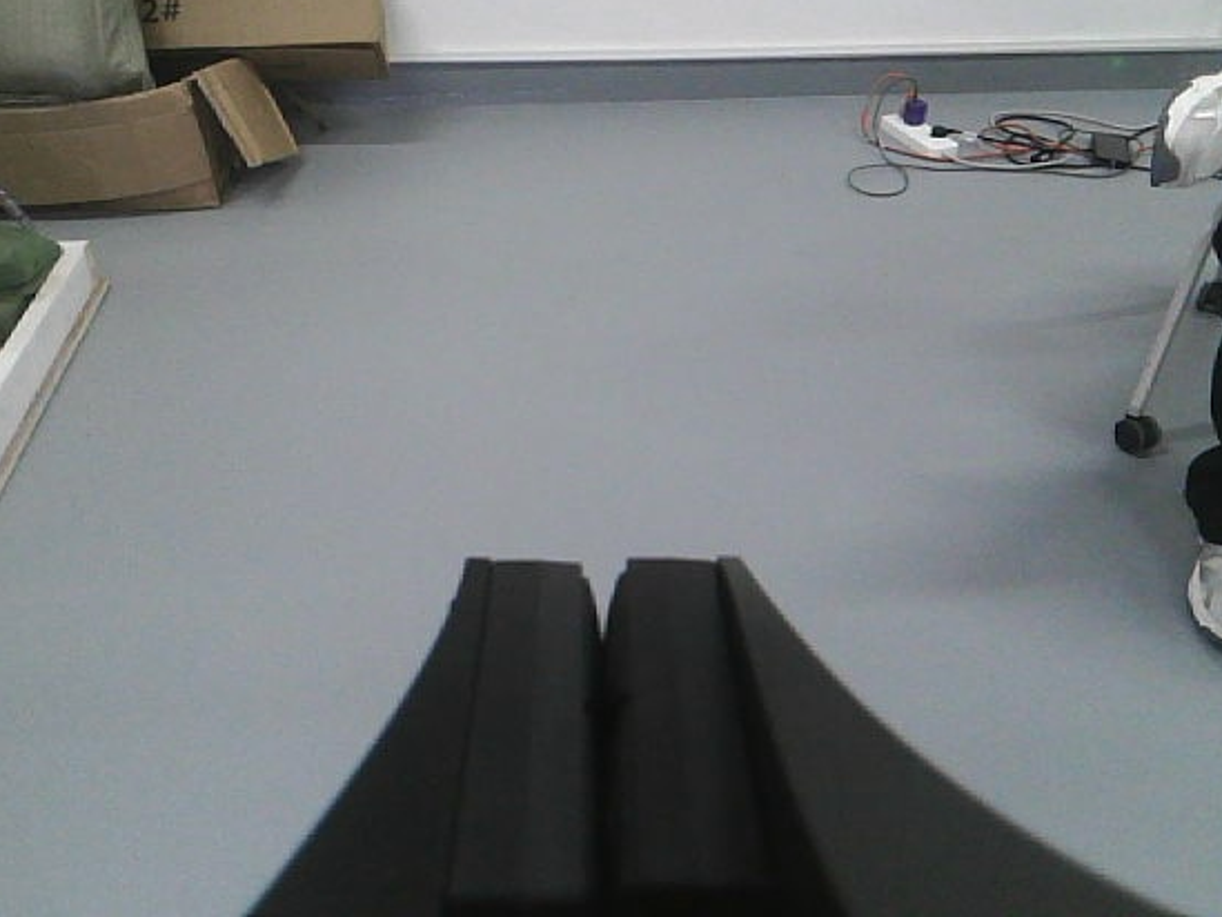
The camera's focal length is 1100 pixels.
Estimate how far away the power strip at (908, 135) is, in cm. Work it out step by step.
Real size ~ 18.9 cm
Edge pixels: (879, 126), (955, 150)
Apparent size = sqrt((955 - 879)**2 + (150 - 126)**2) = 80 px
Depth = focal length * real size / apparent size = 1100 * 18.9 / 80 = 259.9 cm
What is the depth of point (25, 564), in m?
1.40
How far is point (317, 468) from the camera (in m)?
1.56
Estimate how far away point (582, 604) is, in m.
0.12
